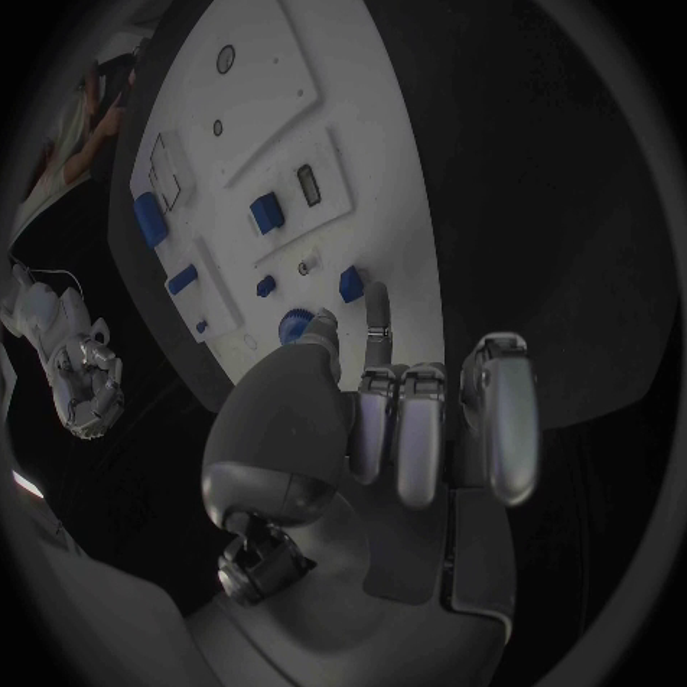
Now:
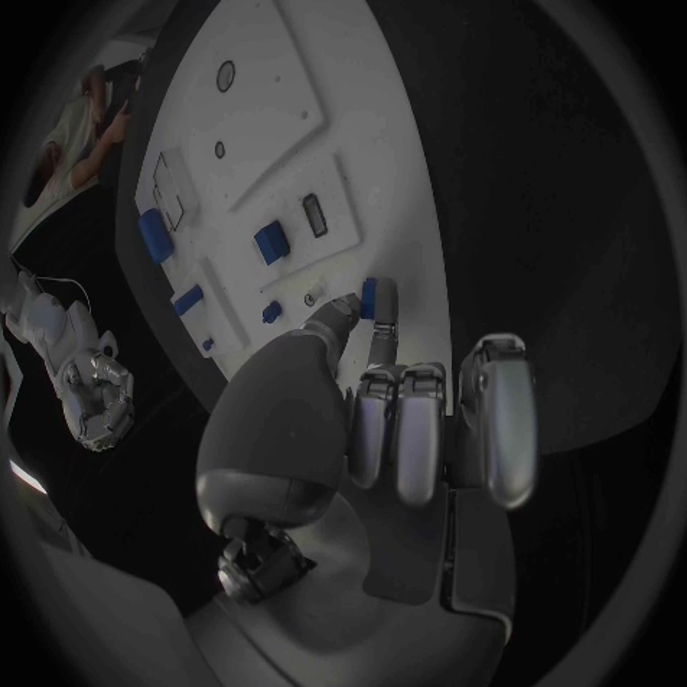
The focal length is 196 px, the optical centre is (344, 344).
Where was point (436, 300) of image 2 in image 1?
[427, 267]
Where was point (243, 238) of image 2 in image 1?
[238, 212]
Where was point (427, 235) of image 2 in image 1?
[417, 203]
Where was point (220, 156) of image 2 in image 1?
[217, 134]
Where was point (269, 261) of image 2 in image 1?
[264, 231]
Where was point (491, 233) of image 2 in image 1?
[479, 201]
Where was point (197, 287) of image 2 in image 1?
[191, 267]
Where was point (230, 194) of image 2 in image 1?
[226, 169]
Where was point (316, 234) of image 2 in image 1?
[310, 203]
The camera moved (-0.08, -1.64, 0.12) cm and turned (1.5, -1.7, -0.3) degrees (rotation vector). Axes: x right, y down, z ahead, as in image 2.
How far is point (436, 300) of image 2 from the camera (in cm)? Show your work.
Same point in image 1: (427, 267)
Lens distortion: too large to triangulate
Estimated depth ≈ 13.2 cm
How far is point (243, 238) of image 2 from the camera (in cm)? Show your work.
Same point in image 1: (238, 212)
Lens distortion: too large to triangulate
Estimated depth ≈ 14.7 cm
